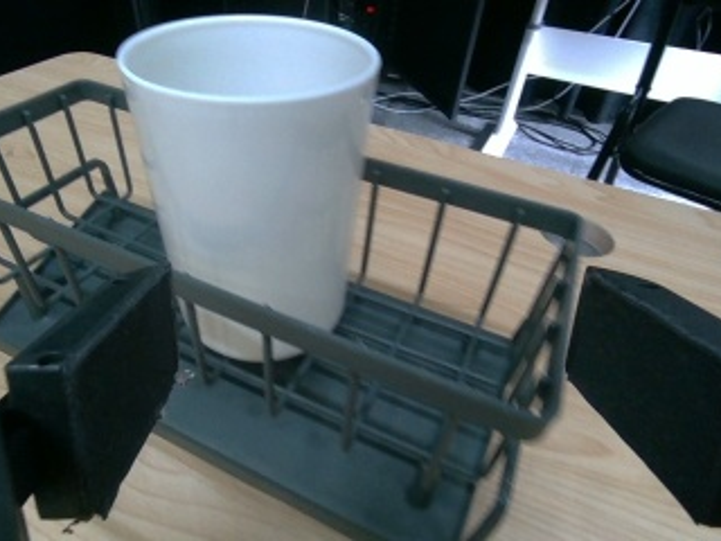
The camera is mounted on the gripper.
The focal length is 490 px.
Between the surface at (512,431) and the surface at (116,100), the lens is nearest to the surface at (512,431).
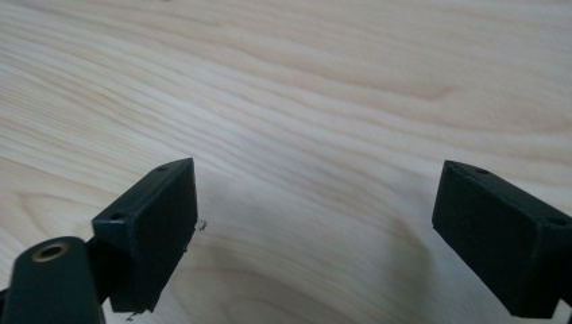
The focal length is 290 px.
Between the surface at (416,297) and the surface at (158,146), the lens is nearest to the surface at (416,297).
